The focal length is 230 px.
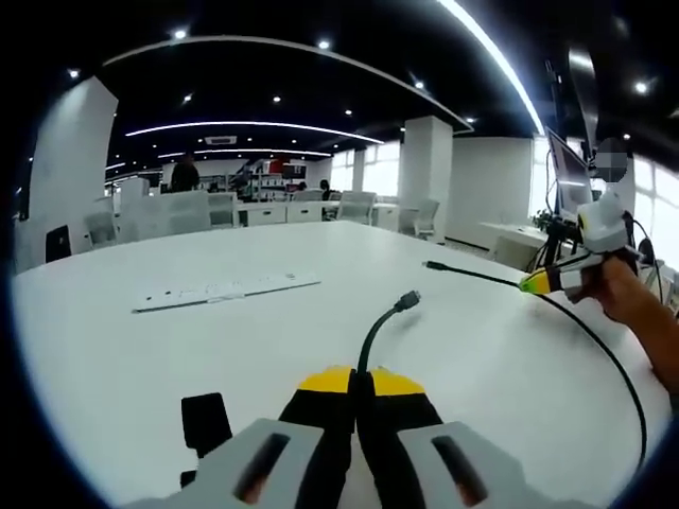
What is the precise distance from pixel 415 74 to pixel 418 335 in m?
3.560

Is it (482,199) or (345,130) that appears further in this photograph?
(345,130)

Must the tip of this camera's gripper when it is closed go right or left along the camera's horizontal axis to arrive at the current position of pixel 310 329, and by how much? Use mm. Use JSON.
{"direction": "left", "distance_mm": 43}

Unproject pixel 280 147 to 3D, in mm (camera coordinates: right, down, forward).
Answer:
(-2128, -3250, 5602)

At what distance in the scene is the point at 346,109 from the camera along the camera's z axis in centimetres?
387.6

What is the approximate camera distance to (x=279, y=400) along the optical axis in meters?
0.131

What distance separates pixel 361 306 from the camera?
27.5 cm

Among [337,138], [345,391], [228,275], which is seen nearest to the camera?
[345,391]

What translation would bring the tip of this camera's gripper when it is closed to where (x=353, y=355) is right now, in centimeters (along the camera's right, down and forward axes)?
(0.2, 3.4, 6.3)

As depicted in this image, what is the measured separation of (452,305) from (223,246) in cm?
54.3

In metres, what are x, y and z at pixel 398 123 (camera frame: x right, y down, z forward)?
(1.001, -3.142, 4.358)

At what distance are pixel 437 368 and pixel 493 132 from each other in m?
5.403

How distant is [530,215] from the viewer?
11.108ft

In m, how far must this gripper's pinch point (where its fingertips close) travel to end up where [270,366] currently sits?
0.087

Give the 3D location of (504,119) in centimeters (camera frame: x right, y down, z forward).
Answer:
(283.6, -268.1, 287.5)

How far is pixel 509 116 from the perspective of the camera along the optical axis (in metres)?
2.681

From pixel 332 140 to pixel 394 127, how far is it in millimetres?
2009

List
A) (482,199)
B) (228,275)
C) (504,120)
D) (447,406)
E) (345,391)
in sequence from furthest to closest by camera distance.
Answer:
(482,199), (504,120), (228,275), (447,406), (345,391)

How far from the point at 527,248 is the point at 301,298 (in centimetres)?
213.4

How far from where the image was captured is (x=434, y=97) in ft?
9.345

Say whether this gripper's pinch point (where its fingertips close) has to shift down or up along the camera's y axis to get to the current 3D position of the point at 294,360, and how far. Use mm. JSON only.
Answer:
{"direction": "down", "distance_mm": 35}

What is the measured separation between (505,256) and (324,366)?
2.240 m

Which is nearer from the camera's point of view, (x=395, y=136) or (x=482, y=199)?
(x=482, y=199)

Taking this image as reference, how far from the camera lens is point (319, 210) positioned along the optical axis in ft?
7.921

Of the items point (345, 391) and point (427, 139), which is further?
point (427, 139)

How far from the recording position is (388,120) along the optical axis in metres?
4.264

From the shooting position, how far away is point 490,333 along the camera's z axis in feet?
0.713
